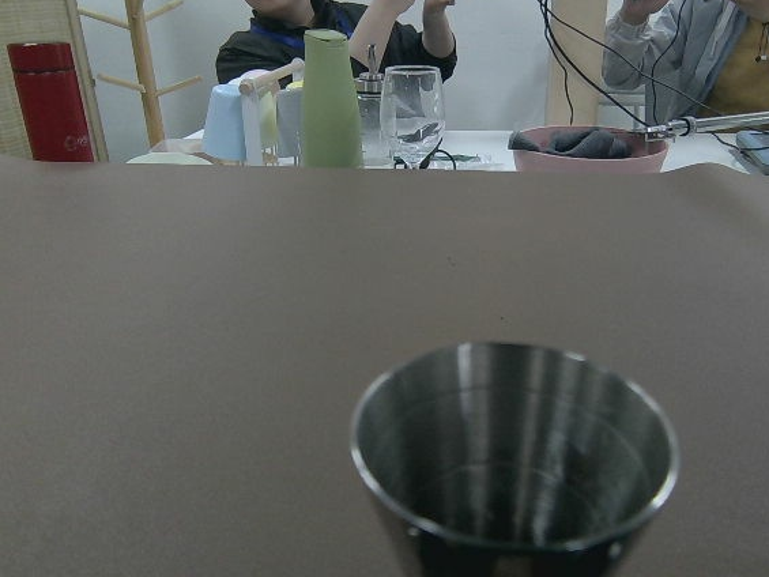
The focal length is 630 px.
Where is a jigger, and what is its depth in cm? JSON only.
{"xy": [509, 460], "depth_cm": 20.2}
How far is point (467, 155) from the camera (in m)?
1.111
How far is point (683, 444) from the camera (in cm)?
26.7
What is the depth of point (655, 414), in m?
0.181
